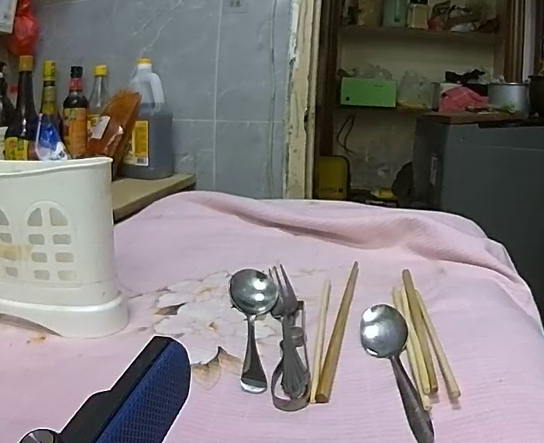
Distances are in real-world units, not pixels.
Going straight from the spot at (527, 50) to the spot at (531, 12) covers 0.19 m.
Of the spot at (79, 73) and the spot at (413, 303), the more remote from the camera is the spot at (79, 73).
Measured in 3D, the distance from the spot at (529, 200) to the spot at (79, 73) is 1.28 m.
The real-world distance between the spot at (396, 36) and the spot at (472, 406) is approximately 2.18 m.
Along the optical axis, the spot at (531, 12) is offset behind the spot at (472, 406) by 1.52 m.
